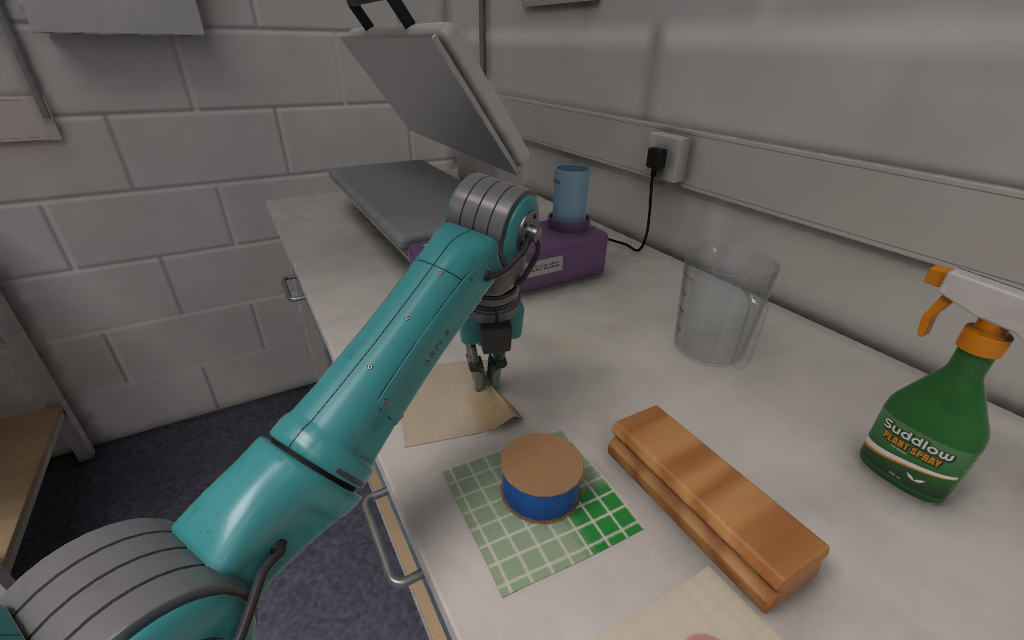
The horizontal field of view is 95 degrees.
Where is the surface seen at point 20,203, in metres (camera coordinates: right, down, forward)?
(-1.404, -0.333, 1.352)

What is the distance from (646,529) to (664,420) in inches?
4.58

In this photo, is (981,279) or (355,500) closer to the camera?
(355,500)

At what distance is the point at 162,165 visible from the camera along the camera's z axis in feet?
4.84

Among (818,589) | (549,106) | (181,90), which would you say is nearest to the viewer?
(818,589)

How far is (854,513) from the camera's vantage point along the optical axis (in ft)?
1.52

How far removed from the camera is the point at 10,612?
240 mm

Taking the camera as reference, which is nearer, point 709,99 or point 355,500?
point 355,500

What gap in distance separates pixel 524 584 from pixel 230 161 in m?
1.67

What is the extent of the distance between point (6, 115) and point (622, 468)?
1782 mm

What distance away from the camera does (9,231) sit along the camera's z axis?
136.6 cm

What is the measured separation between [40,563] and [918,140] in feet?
3.12

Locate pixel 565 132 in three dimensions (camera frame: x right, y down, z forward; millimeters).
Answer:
(141, -494, 1247)

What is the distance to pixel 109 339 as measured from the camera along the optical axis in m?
1.61

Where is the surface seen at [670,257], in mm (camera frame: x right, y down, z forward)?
(342, -135, 1022)

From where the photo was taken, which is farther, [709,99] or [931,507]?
[709,99]

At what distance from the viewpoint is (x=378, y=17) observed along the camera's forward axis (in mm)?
1587

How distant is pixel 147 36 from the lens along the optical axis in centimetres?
133.0

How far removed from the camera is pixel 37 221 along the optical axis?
138.7 cm

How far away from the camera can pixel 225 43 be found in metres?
1.42

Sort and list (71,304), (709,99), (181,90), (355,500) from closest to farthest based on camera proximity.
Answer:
1. (355,500)
2. (709,99)
3. (181,90)
4. (71,304)

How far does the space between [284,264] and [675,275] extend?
1.46 m

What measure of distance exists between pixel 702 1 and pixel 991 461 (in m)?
0.81
